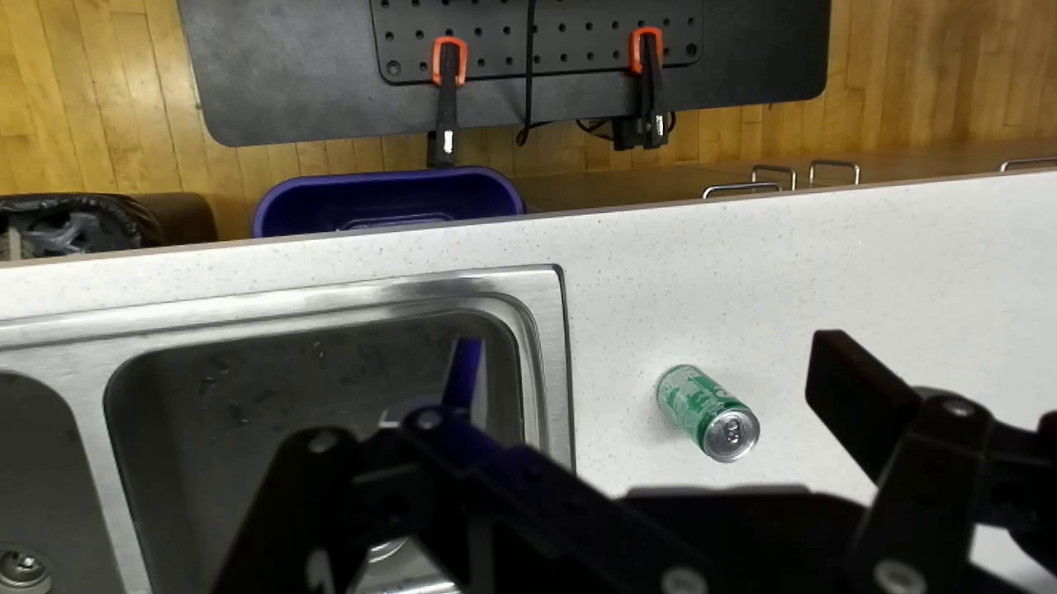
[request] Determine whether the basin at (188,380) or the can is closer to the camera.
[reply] the can
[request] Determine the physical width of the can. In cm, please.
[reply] roughly 5.2 centimeters
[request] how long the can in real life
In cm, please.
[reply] roughly 10.8 centimeters
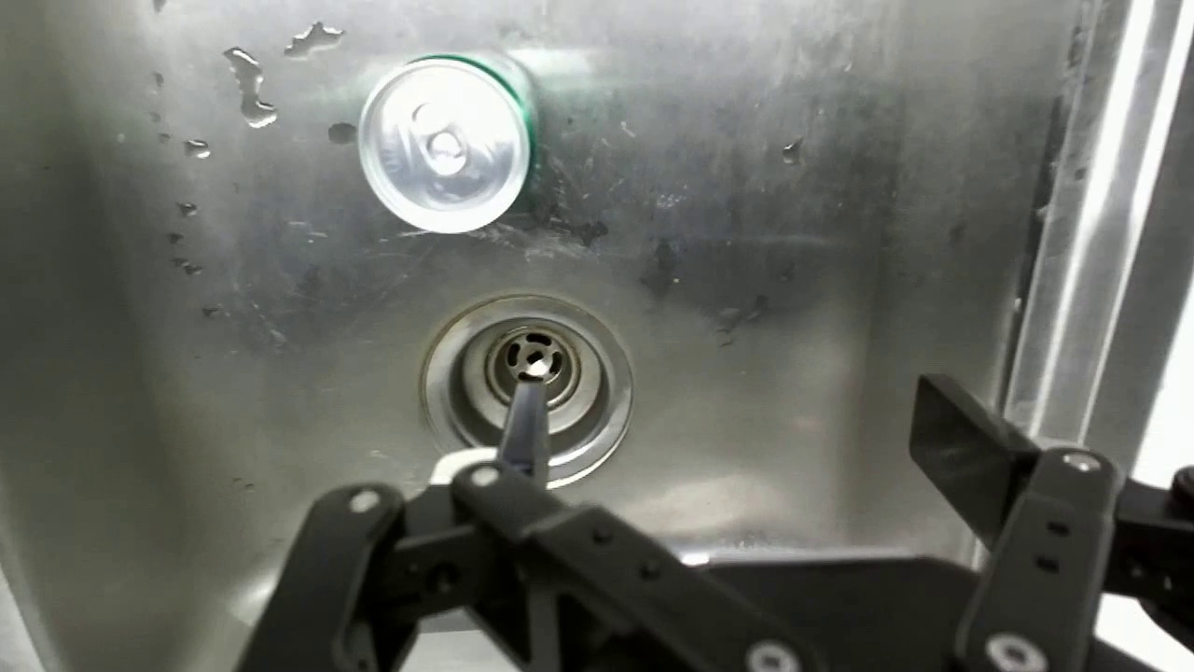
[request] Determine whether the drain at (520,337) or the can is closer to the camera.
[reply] the can
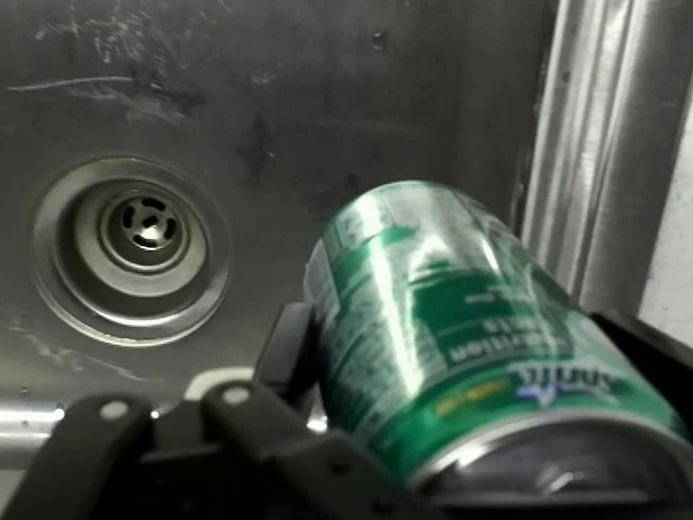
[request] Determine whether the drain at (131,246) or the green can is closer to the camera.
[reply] the green can
